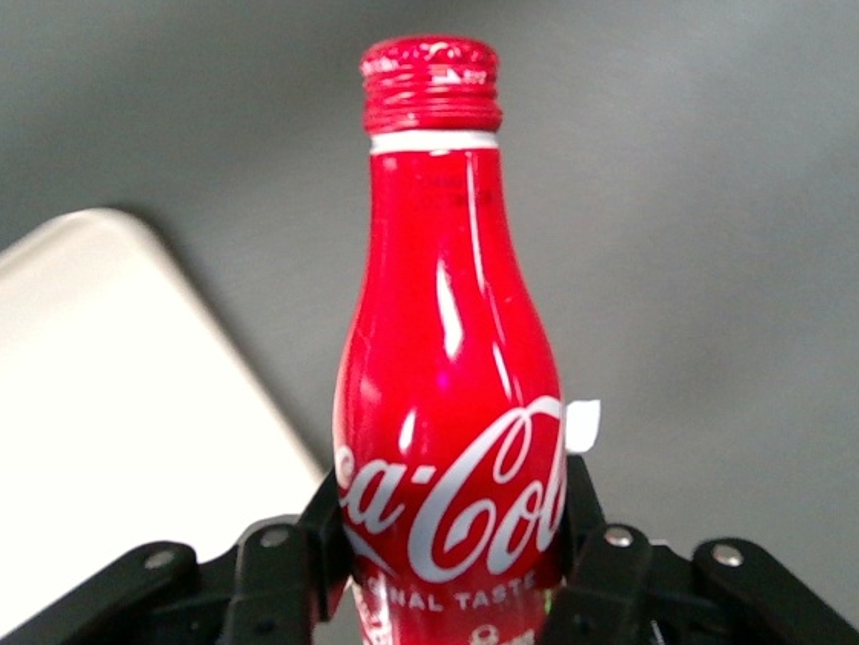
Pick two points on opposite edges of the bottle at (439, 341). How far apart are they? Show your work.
True size ≈ 3.9 cm
Endpoints: (346, 341), (547, 341)
Size in pixels = 547 - 346 = 201 px
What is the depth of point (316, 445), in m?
0.36
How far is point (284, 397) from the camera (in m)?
0.36
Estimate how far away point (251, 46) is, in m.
0.34
